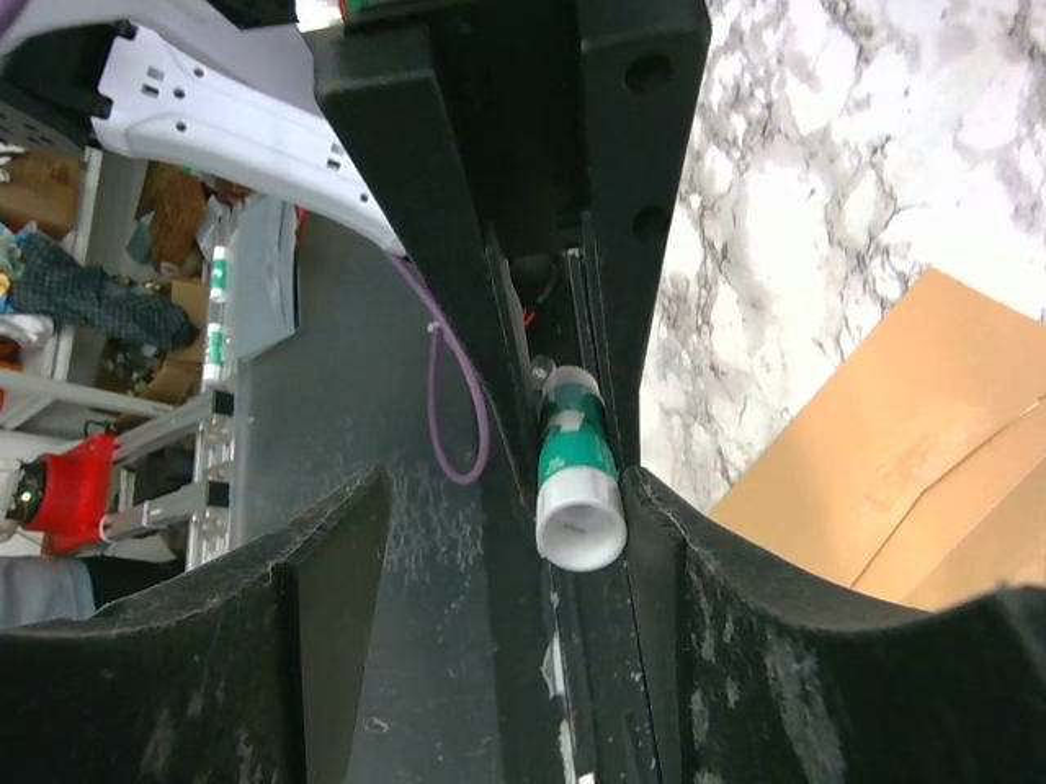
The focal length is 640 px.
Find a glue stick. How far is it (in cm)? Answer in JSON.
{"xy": [581, 474], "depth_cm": 14.2}
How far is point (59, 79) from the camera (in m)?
0.336
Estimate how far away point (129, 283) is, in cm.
194.4
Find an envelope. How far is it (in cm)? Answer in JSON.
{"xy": [916, 458], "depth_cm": 36.1}
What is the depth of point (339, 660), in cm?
10.8
